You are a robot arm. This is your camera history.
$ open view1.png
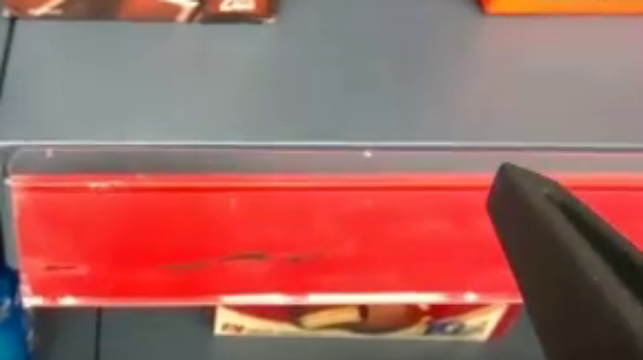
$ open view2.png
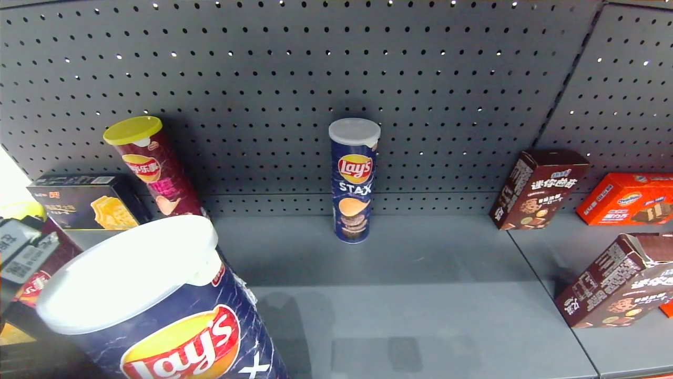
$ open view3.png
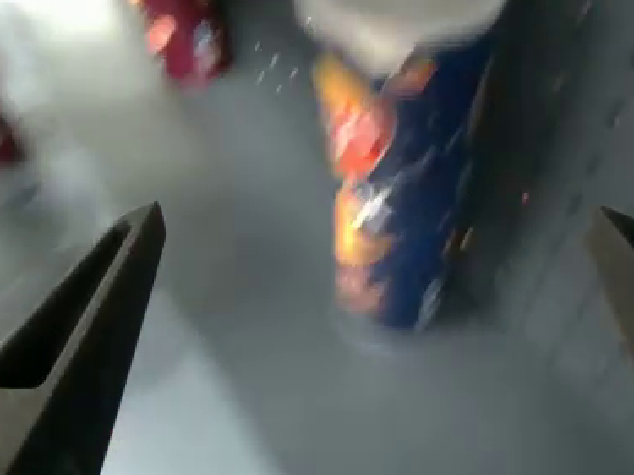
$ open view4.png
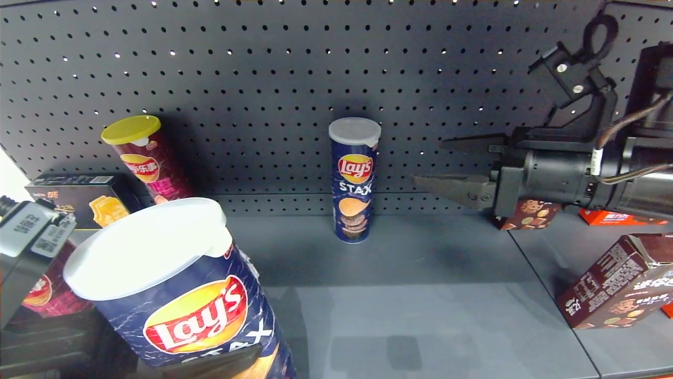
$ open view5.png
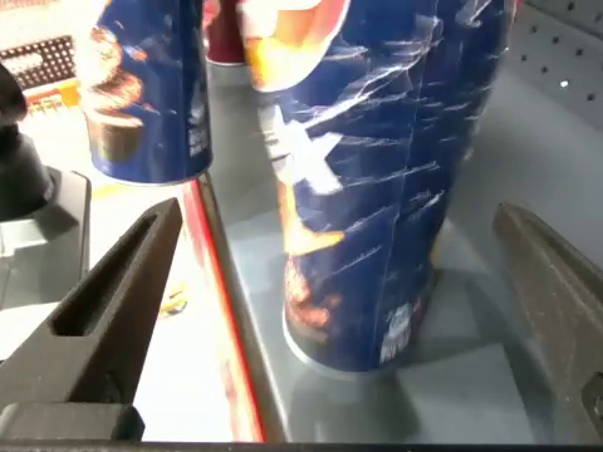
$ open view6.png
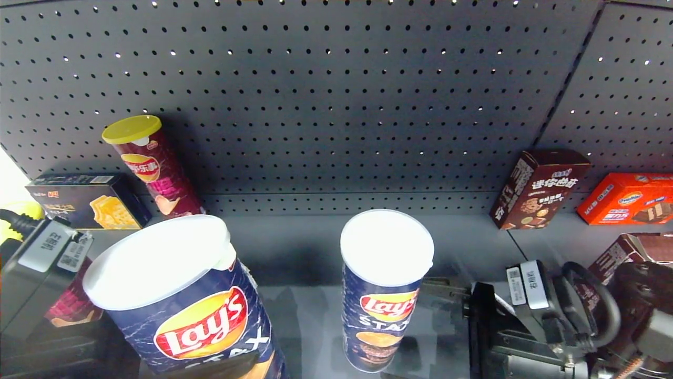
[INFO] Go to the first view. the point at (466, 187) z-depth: 213 mm
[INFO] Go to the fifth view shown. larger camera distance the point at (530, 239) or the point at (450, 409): the point at (450, 409)
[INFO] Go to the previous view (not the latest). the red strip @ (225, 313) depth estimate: 215 mm
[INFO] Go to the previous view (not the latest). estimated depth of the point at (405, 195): 116 mm
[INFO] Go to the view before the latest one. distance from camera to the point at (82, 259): 411 mm
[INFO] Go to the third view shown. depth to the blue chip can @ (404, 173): 216 mm
